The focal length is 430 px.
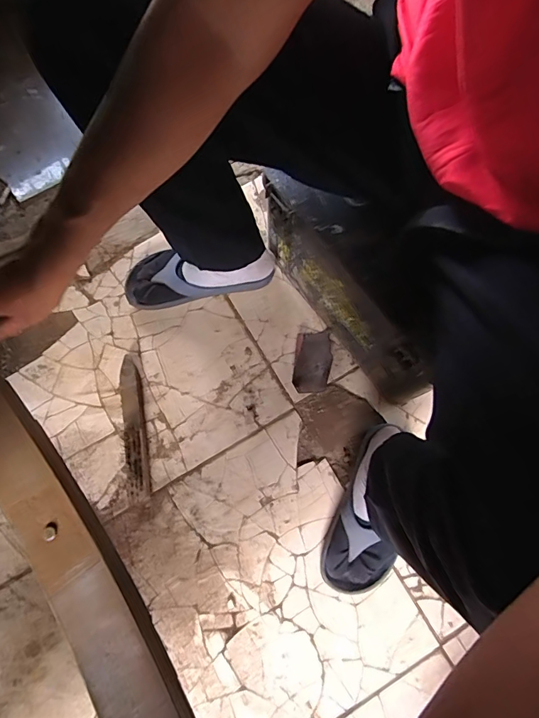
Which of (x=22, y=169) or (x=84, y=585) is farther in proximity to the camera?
(x=22, y=169)

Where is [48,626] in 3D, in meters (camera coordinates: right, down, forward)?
(-0.313, 0.379, 0.612)

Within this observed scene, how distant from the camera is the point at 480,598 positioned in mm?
257

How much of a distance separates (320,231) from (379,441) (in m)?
0.296

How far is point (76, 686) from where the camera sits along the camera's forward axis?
1.925 ft

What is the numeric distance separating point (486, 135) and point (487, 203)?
5.7cm

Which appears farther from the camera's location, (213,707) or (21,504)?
(213,707)

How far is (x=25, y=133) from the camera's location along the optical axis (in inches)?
31.69

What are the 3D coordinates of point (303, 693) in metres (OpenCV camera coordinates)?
(0.046, 0.458, 0.590)

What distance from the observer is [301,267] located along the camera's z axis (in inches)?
25.27

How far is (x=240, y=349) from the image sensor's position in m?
0.715

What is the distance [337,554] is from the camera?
60.4 centimetres

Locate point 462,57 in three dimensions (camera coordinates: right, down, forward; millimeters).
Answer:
(118, -185, 264)

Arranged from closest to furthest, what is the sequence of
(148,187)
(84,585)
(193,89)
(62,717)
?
(193,89), (148,187), (84,585), (62,717)

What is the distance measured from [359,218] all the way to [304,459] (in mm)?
367

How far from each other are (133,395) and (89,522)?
0.262 meters

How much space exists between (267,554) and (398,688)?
0.810ft

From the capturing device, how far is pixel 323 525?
65.3 cm

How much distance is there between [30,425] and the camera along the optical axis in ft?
1.514

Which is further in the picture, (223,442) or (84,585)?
(223,442)

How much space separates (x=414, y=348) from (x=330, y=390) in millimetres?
229

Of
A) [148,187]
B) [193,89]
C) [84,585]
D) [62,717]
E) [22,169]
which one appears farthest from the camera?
[22,169]

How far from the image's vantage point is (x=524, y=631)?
194mm
